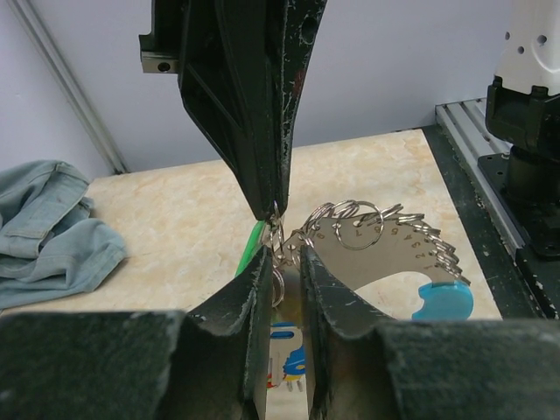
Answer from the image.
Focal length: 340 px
(1) Relative to my fingertips, how far to the side is the cloth at (59, 253), in cm? Leave out the unit. Use signs: + is right.
Solution: -30.8
(2) How far must the jaws travel forward to reach the level of the cloth at (59, 253), in cm? Leave out the unit.
Solution: 16.7
